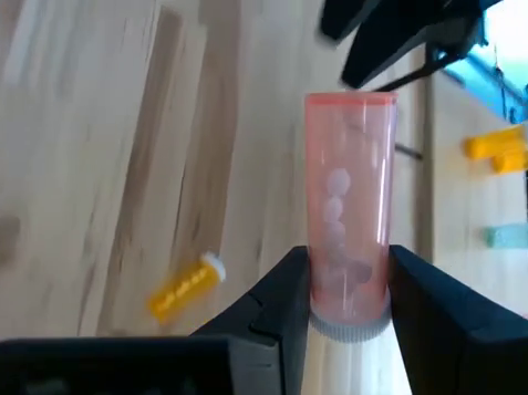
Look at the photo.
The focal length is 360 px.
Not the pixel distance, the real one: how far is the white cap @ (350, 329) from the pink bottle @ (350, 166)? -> 43 millimeters
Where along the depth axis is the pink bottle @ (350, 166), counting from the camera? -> 93 millimeters
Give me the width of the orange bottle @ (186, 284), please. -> 28 millimeters
